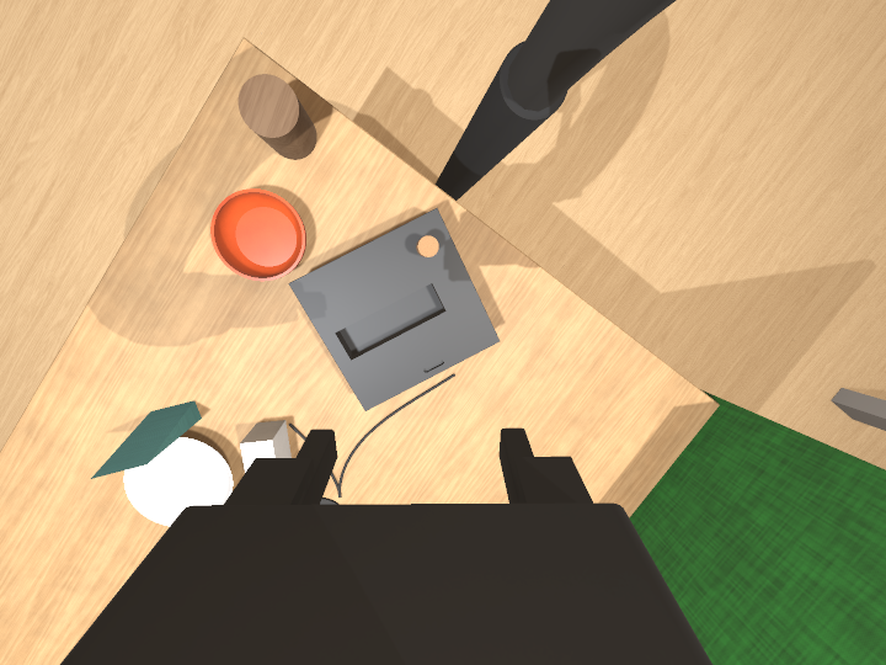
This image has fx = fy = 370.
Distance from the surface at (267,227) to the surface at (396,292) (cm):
18.8
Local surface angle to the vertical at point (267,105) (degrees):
90
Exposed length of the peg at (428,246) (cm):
3.5
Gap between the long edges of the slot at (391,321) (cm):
3.9
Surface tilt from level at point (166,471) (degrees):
2
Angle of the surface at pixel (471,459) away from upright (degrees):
90
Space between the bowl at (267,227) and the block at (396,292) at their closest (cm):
1.3
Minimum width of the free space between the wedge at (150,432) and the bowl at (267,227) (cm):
19.2
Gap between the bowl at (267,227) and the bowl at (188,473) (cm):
22.6
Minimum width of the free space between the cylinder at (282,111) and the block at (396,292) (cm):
12.9
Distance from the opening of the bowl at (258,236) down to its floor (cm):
2.8
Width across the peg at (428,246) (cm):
2.3
